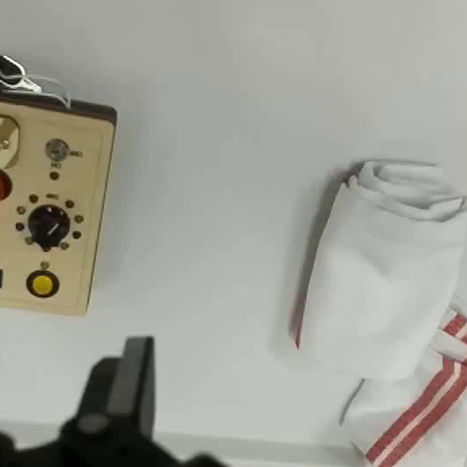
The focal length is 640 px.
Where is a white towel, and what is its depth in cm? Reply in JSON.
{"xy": [393, 237], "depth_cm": 44.9}
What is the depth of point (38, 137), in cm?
39.9
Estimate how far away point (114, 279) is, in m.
0.493
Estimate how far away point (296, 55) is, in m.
0.413
